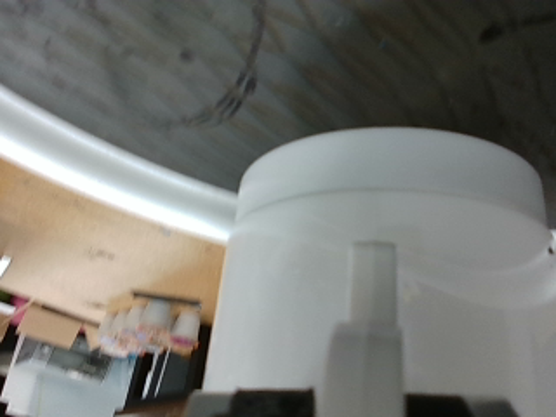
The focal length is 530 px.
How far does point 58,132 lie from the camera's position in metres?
0.16

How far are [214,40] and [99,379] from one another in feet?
9.58

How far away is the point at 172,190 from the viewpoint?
0.562 feet

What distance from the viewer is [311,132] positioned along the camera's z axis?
14.2 cm

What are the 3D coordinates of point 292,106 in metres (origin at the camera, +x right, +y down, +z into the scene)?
(0.001, -0.026, 0.134)

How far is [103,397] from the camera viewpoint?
9.052 feet

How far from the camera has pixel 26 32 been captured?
0.13 m

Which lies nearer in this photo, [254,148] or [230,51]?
[230,51]

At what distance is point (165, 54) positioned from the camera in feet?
0.41

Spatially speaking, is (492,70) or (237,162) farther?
(237,162)

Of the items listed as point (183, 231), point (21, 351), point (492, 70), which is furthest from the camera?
point (21, 351)

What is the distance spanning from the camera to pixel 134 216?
0.59 meters

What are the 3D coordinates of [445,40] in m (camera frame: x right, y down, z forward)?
(0.032, -0.034, 0.109)

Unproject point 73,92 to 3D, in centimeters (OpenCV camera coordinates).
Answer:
(-5.7, -3.1, 14.4)

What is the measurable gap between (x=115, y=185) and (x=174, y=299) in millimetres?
677

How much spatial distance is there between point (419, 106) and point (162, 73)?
0.208 feet

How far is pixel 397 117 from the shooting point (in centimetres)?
13.1

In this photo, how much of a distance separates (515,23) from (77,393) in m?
2.98

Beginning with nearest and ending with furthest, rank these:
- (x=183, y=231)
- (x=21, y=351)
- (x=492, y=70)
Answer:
(x=492, y=70), (x=183, y=231), (x=21, y=351)

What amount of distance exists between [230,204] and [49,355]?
9.018ft

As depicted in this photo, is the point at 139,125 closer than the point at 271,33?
No

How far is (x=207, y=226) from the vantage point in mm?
175

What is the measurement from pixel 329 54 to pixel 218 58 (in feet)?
0.09
